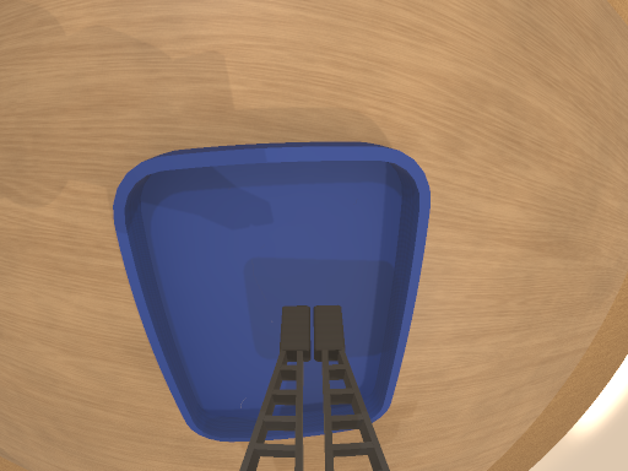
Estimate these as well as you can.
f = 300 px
From the viewpoint, the point at (450, 221) is farther than the point at (296, 128) by approximately 0.025 m.
From where the picture was taken, the tray at pixel (266, 258) is about 0.121 m away.
distance from the point at (590, 75) to the tray at pixel (266, 258) is roughly 0.217 m
Of the point at (520, 375) and the point at (212, 222), the more distant from the viewpoint is the point at (520, 375).
The direct distance between the point at (359, 280) and the point at (212, 222) works out to 0.067 m.
The estimated depth of the point at (551, 107) from the camera is 0.117 m.
The point at (590, 75) has a depth from the camera of 0.113 m.
